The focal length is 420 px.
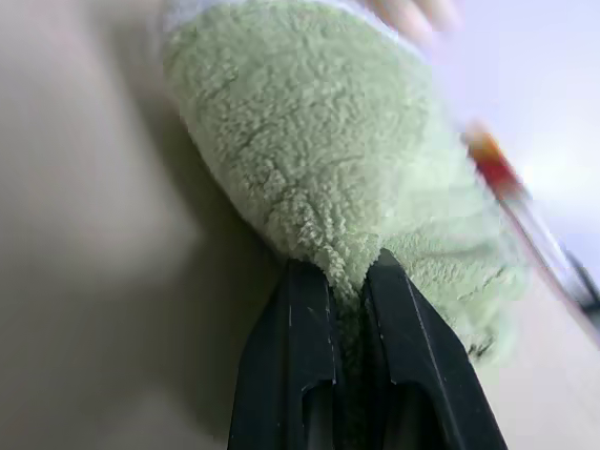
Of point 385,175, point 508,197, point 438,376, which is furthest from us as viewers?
point 508,197

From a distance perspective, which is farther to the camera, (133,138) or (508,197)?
(508,197)

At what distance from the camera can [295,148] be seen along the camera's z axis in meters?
0.080

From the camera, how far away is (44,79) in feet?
0.300

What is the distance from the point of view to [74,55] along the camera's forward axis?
0.098m

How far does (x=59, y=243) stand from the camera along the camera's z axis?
0.252 feet

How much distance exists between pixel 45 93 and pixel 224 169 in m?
0.045

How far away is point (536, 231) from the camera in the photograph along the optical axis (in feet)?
1.946

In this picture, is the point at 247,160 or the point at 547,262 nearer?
the point at 247,160

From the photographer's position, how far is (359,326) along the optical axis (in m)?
0.071

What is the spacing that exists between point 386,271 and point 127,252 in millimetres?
52

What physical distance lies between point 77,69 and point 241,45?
0.041m

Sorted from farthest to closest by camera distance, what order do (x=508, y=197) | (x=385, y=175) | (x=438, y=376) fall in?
(x=508, y=197)
(x=385, y=175)
(x=438, y=376)

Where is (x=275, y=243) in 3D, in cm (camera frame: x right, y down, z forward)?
(-0.5, 0.4, 7.8)

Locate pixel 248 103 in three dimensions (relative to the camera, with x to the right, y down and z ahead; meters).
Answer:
(-0.011, -0.025, 0.085)

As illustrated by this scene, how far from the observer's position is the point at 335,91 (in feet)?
0.281

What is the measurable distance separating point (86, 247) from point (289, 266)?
0.040 m

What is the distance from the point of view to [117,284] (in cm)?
8.0

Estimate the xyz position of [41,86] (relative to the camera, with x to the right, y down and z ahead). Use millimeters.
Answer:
(-57, -31, 90)

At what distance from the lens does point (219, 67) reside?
3.42 inches

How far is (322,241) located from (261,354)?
0.073 feet

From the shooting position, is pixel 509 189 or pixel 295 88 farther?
pixel 509 189
